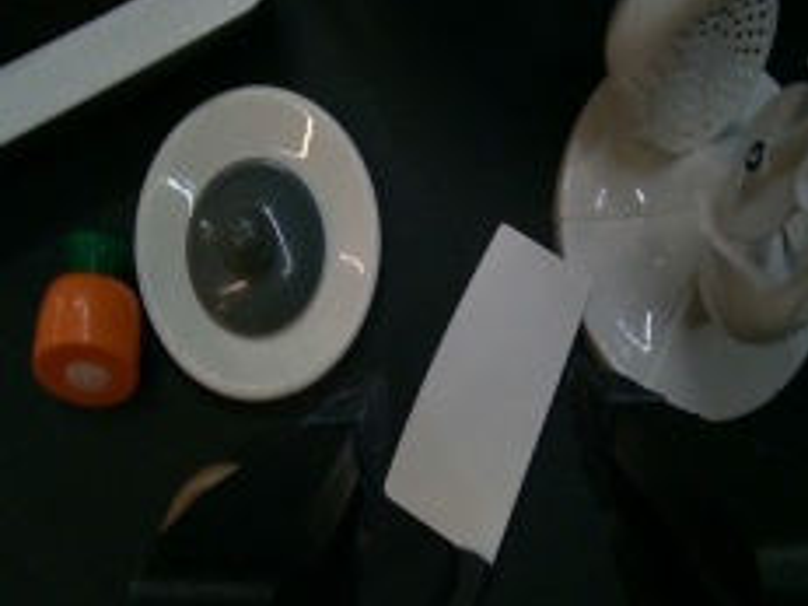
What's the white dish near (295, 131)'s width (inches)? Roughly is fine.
4 in or so.
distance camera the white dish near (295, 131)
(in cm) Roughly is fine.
Somewhere near 23 cm.
